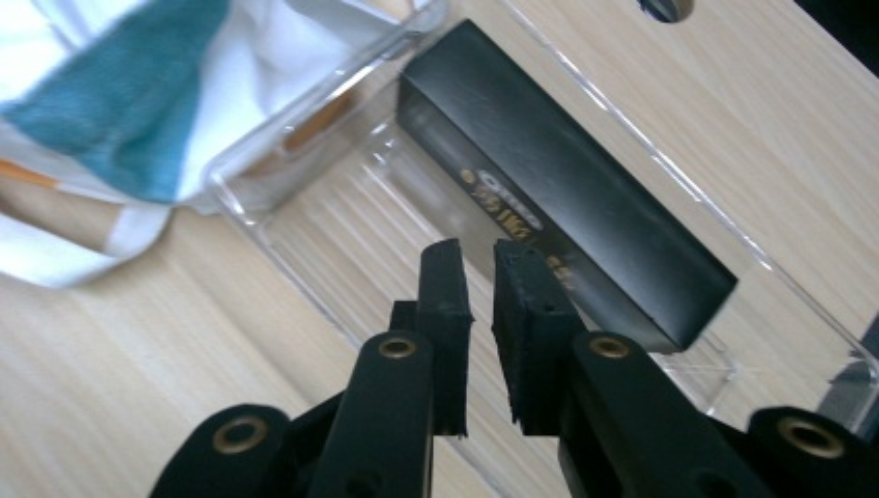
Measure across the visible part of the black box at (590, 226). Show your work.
True span ≈ 18.3 cm
Edges: (417, 56), (699, 332)
Span in pixels = sqrt((699 - 417)^2 + (332 - 56)^2) = 395 px
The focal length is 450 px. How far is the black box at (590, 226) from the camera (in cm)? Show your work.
Distance = focal length * true span / span in pixels = 450 * 18.3 / 395 = 20.8 cm
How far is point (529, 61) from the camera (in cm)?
29.6
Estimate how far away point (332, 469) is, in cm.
4.9
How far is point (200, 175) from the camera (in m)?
0.185
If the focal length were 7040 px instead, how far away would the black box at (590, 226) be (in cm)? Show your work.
Distance = focal length * true span / span in pixels = 7040 * 18.3 / 395 = 326.2 cm
